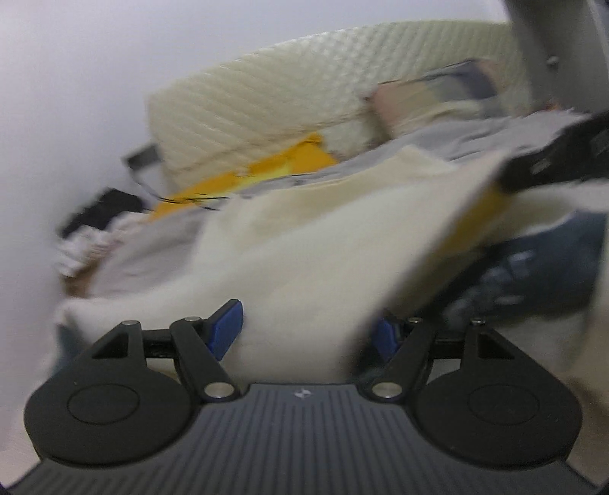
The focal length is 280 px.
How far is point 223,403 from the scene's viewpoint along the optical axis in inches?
2.13

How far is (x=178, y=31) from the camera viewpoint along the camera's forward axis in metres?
0.85

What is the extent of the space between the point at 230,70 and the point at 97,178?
2.567 ft

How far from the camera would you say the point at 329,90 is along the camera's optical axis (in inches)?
39.69

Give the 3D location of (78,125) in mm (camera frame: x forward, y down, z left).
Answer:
(912, -506, 1021)

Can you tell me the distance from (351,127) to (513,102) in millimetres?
871

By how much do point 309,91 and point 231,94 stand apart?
309 mm

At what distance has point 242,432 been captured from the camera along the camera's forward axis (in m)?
0.05

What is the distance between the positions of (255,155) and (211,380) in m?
1.10

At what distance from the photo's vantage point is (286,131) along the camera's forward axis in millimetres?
1063

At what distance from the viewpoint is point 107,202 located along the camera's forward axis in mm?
1075

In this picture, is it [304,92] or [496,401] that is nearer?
[496,401]

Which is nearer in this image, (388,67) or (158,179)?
(388,67)

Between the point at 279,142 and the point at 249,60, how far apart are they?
36.9 centimetres

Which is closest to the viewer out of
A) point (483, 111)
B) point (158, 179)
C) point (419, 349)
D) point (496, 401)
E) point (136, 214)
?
point (496, 401)

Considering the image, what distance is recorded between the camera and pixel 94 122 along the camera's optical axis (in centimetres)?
93.0

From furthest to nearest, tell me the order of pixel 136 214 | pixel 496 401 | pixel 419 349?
pixel 136 214, pixel 419 349, pixel 496 401

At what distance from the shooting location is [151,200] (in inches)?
48.46

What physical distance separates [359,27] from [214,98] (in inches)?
26.07

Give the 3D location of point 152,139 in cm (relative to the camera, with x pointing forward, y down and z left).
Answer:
(107.6, -42.9, 66.5)

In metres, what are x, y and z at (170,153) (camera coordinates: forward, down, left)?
(1.072, -0.351, 0.557)

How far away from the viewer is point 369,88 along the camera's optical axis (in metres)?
1.00

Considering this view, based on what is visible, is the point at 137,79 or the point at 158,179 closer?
the point at 137,79
